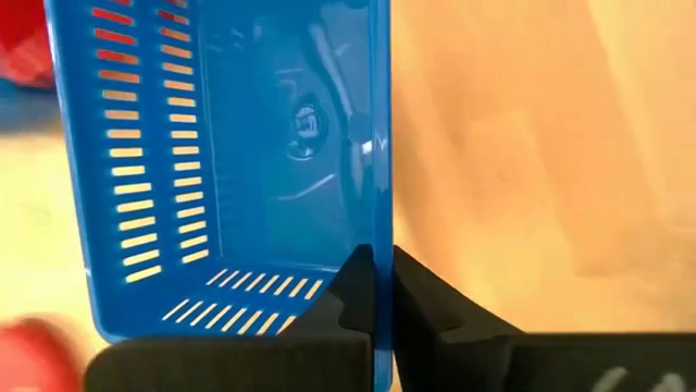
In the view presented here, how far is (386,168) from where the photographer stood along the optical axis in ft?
0.29

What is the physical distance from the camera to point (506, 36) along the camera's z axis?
0.21m

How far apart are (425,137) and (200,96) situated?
0.446 feet

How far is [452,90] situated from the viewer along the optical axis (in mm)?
221

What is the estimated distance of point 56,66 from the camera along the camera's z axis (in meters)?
0.12

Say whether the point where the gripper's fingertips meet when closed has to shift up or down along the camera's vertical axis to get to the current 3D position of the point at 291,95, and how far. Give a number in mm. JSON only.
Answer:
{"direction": "up", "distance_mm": 66}

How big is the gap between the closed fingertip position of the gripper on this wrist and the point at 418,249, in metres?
0.14

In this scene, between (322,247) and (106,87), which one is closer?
(106,87)

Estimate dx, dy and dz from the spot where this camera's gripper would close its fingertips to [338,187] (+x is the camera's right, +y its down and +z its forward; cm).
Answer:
(-1.6, -2.4, 5.1)

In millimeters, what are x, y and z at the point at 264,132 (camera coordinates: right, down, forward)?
(-41, -32, 166)

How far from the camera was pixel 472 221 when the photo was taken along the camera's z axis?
0.751 feet

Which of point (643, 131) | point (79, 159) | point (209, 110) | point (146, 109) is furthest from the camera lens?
point (643, 131)

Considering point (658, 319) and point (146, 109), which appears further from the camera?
point (658, 319)

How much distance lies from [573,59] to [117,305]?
26.0cm

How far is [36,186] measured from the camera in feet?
1.12

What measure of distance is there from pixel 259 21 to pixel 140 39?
4.9 cm

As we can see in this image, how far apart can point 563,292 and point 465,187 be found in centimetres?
8.9

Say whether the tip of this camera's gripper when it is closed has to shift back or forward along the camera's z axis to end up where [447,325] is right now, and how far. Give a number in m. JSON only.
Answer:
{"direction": "back", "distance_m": 0.050}

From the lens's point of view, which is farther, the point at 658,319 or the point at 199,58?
the point at 658,319

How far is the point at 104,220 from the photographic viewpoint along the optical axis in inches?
5.34

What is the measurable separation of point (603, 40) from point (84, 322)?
48.7cm

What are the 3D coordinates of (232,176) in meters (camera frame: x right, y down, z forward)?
(-0.059, -0.011, 0.175)

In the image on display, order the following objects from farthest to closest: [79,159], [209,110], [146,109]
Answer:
[209,110] → [146,109] → [79,159]

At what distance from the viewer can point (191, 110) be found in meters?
0.17

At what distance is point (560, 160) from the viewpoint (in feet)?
0.69

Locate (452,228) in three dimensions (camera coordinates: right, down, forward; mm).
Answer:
(68, 19, 233)

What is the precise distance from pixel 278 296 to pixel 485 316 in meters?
0.11
